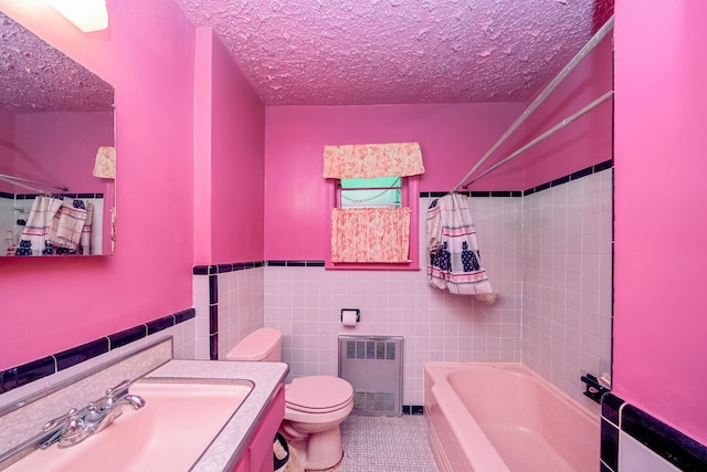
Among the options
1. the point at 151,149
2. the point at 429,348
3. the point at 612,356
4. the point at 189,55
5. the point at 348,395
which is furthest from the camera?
the point at 429,348

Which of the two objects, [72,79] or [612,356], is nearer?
[612,356]

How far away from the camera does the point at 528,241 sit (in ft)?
6.77

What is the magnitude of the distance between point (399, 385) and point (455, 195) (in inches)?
58.3

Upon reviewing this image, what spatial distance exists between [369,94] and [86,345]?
6.79 ft

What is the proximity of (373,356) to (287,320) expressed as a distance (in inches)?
28.9

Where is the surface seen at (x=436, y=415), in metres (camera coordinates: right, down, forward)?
(0.51, 1.10, 1.70)

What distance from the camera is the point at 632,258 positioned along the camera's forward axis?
0.55m

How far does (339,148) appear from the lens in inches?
85.4

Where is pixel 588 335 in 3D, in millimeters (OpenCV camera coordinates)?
(1257, 532, 1482)

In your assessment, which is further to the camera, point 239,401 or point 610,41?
point 610,41

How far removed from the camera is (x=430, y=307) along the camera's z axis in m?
2.15

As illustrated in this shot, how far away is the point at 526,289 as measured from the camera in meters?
2.08

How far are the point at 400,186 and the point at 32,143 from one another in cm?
195

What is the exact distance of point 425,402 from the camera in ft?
6.70

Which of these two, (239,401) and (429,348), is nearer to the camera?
(239,401)

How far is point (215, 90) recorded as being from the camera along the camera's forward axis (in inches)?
58.2

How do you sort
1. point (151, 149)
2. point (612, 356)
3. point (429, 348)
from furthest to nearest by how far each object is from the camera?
1. point (429, 348)
2. point (151, 149)
3. point (612, 356)

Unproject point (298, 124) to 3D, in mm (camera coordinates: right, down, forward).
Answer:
(-440, -898, 2229)

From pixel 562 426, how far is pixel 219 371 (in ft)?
6.06

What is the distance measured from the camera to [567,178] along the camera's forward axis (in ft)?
5.45

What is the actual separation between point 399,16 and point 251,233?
1.55 m

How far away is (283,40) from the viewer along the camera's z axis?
152 centimetres
